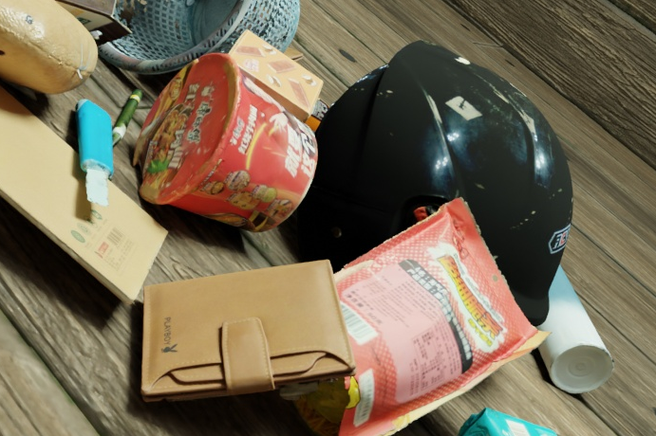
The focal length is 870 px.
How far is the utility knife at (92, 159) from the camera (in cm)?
68.6
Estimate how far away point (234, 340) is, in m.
0.55
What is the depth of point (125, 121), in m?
0.78
